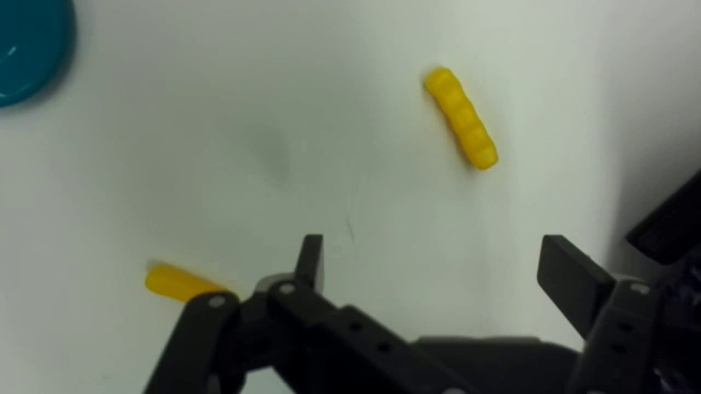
Q: What margin of depth does the point at (95, 333) have over the point at (143, 207), in inches?
A: 1.4 inches
Q: Depth estimate for the point at (435, 377), please. Answer in inches.
A: 2.9 inches
Q: Where along the depth axis is the point at (644, 148), counting from the camera, in inches?
A: 7.8 inches
